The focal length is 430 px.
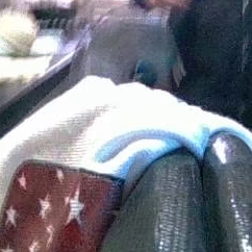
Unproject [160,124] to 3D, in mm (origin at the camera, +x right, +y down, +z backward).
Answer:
(7, 0, -86)

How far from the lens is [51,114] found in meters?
0.114

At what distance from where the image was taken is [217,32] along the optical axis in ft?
3.257

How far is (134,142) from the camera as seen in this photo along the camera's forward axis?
8.5 centimetres

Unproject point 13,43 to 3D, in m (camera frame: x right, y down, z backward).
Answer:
(-0.337, -0.249, -1.292)

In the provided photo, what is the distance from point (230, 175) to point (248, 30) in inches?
38.24

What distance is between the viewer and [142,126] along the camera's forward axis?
0.284ft

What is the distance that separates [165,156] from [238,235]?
0.079 feet

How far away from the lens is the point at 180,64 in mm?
1047

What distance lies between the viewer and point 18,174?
11.5cm

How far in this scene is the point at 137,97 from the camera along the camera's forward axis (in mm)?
106

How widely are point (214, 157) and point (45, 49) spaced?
132.8 cm

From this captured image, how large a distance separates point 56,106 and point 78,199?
4.0 cm

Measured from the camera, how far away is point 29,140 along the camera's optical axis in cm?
11.5

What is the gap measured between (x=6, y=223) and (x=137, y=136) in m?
0.049

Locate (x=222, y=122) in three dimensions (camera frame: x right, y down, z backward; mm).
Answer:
(22, -1, -94)

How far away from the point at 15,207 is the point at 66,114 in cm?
2.7

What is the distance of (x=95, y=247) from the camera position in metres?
0.080
